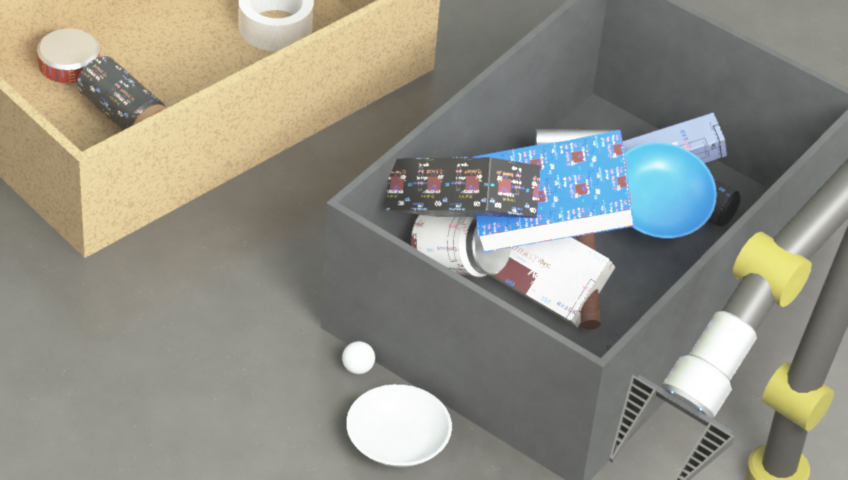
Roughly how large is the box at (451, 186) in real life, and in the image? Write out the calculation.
Physical size ≈ 18.9 cm
Edge pixels: (387, 186), (538, 187)
Apparent size = √((538 - 387)² + (187 - 186)²) = 151 px
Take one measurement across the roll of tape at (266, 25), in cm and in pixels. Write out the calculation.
Physical size ≈ 10.1 cm
Edge pixels: (239, 25), (311, 25)
Apparent size = 311 - 239 = 72 px
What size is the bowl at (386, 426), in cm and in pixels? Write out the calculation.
Physical size ≈ 12.4 cm
Edge pixels: (347, 426), (450, 426)
Apparent size = 450 - 347 = 103 px
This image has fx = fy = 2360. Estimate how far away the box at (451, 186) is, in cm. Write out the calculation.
Distance from the camera = focal length · physical size / apparent size = 2360 · 18.9 / 151 = 295.4 cm
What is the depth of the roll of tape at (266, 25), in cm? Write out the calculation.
Distance from the camera = focal length · physical size / apparent size = 2360 · 10.1 / 72 = 331.1 cm
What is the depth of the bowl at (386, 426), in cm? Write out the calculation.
Distance from the camera = focal length · physical size / apparent size = 2360 · 12.4 / 103 = 284.1 cm
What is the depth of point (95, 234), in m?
3.009
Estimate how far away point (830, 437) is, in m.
2.890
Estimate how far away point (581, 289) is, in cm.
295.9
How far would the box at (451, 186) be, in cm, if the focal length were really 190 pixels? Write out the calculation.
Distance from the camera = focal length · physical size / apparent size = 190 · 18.9 / 151 = 23.8 cm
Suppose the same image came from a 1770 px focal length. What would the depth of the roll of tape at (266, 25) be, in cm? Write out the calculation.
Distance from the camera = focal length · physical size / apparent size = 1770 · 10.1 / 72 = 248.3 cm
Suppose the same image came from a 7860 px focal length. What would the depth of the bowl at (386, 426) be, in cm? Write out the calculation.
Distance from the camera = focal length · physical size / apparent size = 7860 · 12.4 / 103 = 946.3 cm
